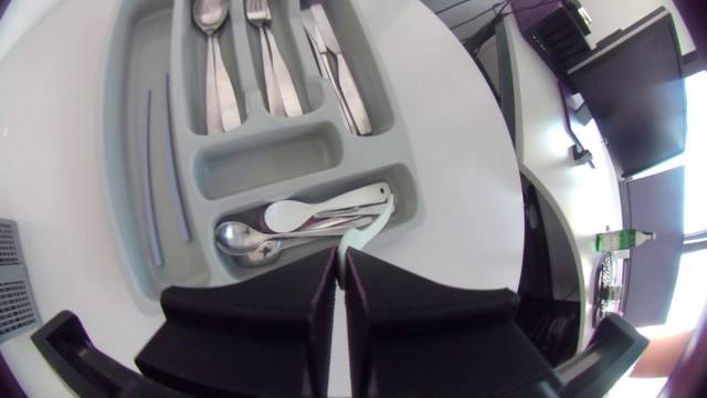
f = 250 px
**how far away is the metal spoon at 232,234 from the camera in this shot
Measure in cm. A rough figure will do.**
~18 cm

**What's the depth of the white spoon at 289,216 in this frame (cm)? A rough figure will do.**
~21 cm

**What's farther from the viewpoint: pixel 189,38 or pixel 533,220?**
pixel 533,220

